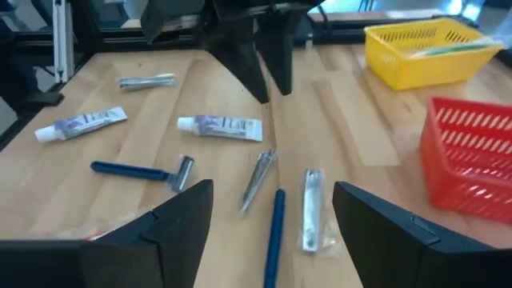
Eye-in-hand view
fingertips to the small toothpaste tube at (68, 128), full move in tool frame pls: Left by 236 mm / down by 35 mm / forward by 204 mm.
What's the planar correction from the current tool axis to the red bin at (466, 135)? Right by 220 mm / down by 32 mm.
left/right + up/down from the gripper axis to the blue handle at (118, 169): Left by 154 mm / down by 64 mm.
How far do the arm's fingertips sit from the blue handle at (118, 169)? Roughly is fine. 225 mm.
